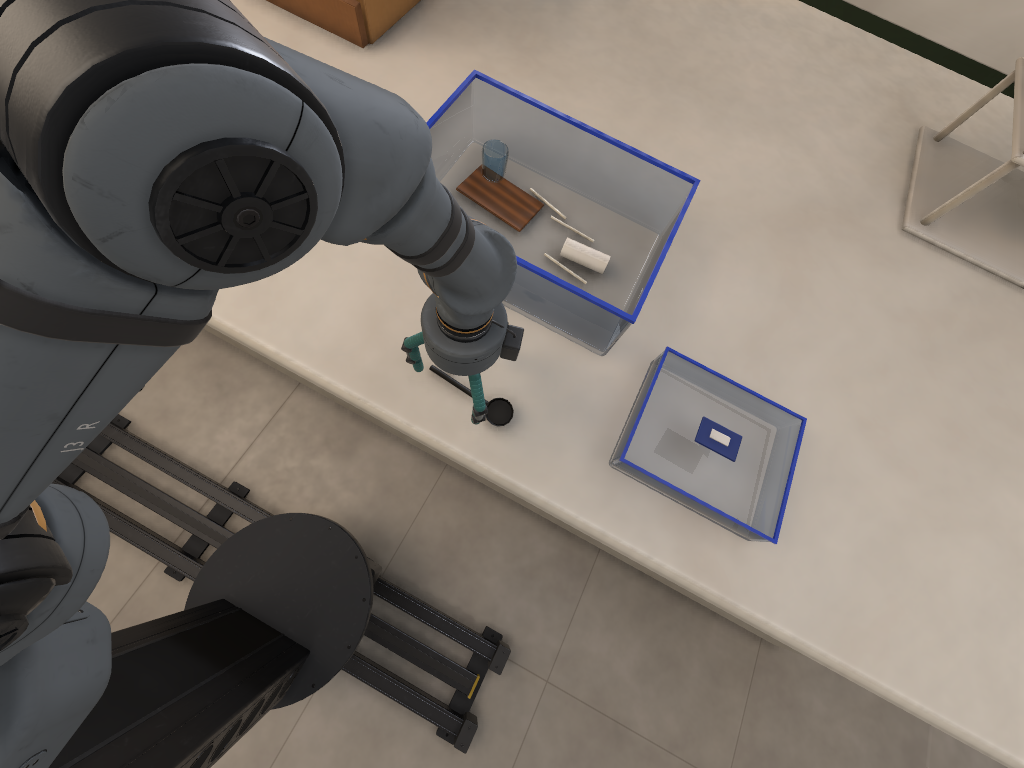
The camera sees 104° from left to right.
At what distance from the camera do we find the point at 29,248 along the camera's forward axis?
0.123 m

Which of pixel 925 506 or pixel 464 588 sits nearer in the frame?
pixel 925 506

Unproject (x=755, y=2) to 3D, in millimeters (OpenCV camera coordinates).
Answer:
(718, -1125, 1184)

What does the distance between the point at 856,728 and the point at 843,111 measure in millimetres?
1845

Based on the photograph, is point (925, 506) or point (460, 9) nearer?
point (925, 506)

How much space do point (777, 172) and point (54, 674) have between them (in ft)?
4.513

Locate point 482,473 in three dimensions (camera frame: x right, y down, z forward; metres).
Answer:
(-0.047, 0.144, 0.646)

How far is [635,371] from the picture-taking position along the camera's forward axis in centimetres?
73.2

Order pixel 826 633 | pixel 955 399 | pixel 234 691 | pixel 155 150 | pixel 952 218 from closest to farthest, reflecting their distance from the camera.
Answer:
pixel 155 150
pixel 826 633
pixel 234 691
pixel 955 399
pixel 952 218

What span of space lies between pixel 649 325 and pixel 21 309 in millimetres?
770

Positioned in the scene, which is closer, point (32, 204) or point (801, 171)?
point (32, 204)

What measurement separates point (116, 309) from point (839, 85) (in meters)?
1.614

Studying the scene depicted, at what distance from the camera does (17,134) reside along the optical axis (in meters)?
0.105

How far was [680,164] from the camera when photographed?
922 millimetres

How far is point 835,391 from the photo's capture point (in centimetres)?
76.9

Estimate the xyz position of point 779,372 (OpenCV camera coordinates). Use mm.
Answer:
(512, -22, 768)

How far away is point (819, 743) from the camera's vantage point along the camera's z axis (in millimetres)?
1254

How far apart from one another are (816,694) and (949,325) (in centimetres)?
121.3

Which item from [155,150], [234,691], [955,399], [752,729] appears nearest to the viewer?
[155,150]

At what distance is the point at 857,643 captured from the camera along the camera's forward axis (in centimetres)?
62.1

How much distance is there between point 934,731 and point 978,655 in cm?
115.4

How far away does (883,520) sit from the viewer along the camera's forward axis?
693mm

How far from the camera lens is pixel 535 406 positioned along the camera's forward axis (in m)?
0.686
